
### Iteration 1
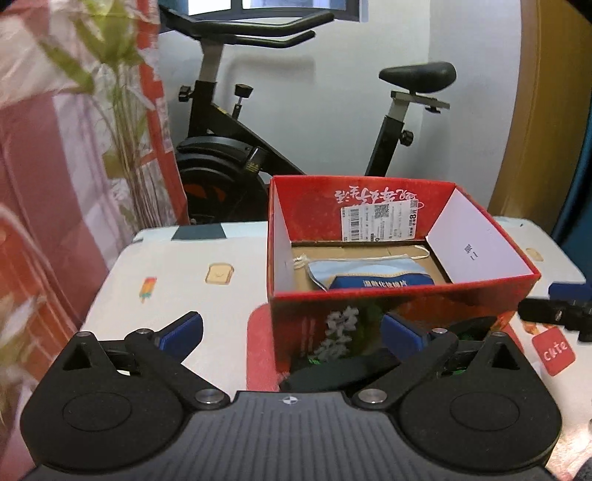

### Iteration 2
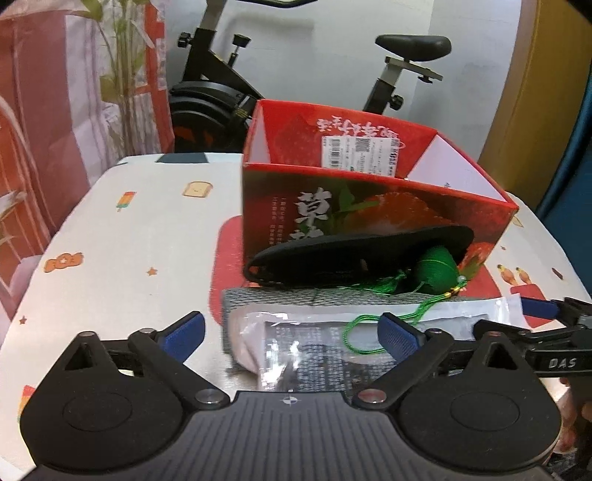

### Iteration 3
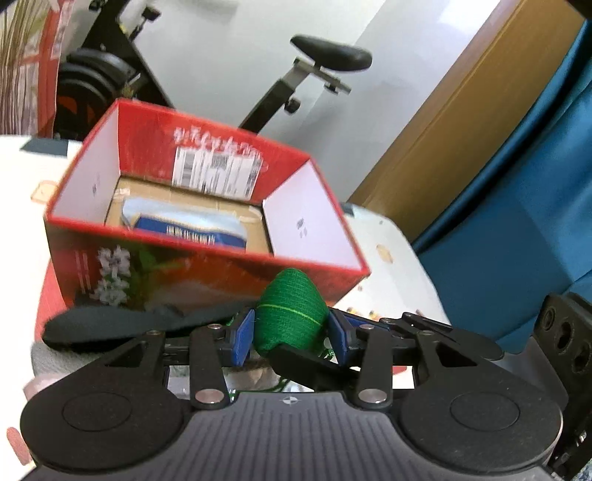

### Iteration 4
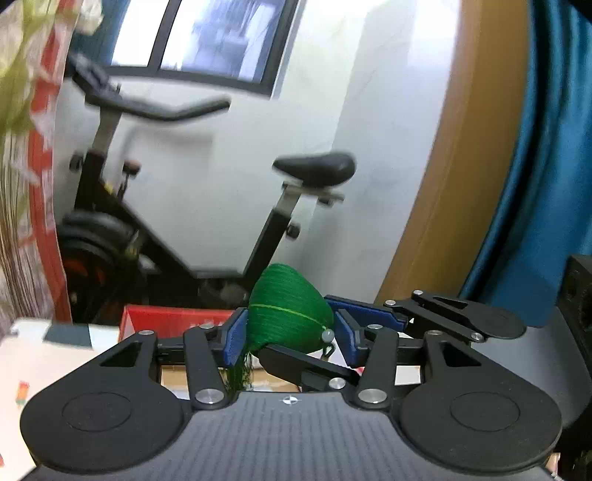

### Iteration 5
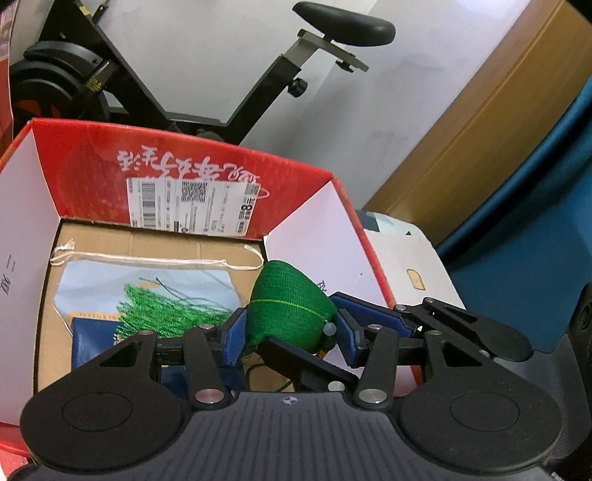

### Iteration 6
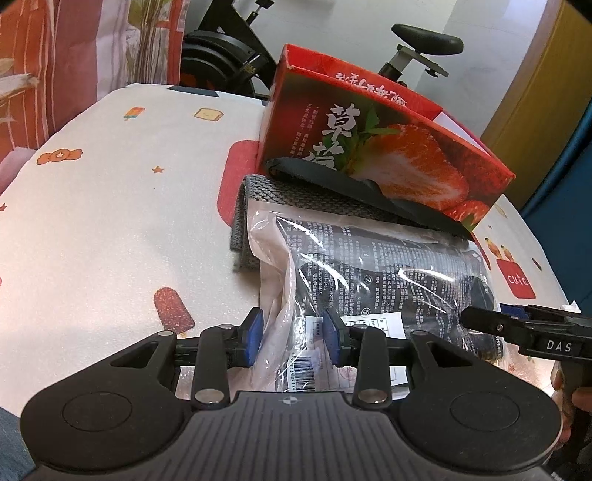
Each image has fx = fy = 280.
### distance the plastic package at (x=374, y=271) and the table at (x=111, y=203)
About 22 cm.

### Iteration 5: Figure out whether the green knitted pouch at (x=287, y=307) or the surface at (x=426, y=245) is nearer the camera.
The closer one is the green knitted pouch at (x=287, y=307).

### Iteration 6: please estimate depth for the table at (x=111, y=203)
The depth is 20 cm.

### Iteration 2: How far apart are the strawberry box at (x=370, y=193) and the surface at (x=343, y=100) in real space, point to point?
They're about 98 cm apart.

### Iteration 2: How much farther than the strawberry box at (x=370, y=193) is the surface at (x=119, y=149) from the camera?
Roughly 23 cm.

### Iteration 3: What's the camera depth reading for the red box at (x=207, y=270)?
Somewhere near 21 cm.

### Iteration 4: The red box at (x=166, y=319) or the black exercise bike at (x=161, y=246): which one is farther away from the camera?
The black exercise bike.

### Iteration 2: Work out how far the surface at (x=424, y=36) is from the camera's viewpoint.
Estimated at 57 cm.

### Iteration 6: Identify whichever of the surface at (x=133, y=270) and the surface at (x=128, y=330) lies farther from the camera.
The surface at (x=133, y=270) is further away.

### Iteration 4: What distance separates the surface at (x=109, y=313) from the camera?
Approximately 75 cm.

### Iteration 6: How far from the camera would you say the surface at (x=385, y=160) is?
It's about 25 cm away.

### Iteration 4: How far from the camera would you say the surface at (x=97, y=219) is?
It's 64 cm away.

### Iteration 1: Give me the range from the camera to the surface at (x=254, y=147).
Its depth is about 79 cm.

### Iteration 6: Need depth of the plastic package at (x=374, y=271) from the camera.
17 cm, roughly.

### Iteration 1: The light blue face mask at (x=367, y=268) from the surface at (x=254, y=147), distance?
Straight line: 59 cm.

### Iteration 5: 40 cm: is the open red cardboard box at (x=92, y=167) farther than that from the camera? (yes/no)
No.

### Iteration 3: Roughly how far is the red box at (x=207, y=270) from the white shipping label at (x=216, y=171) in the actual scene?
Estimated: 22 cm.

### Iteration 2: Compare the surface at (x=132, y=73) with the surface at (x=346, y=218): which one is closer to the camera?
The surface at (x=346, y=218) is closest.

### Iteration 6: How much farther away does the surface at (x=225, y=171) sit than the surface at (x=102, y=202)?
Something like 8 cm.

